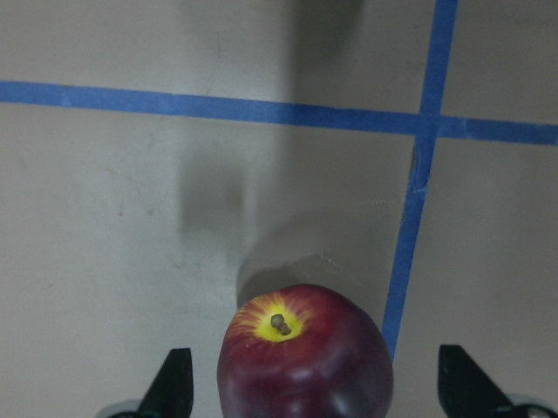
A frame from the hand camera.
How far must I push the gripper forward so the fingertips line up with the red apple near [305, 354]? The red apple near [305, 354] is 0.006 meters ahead.
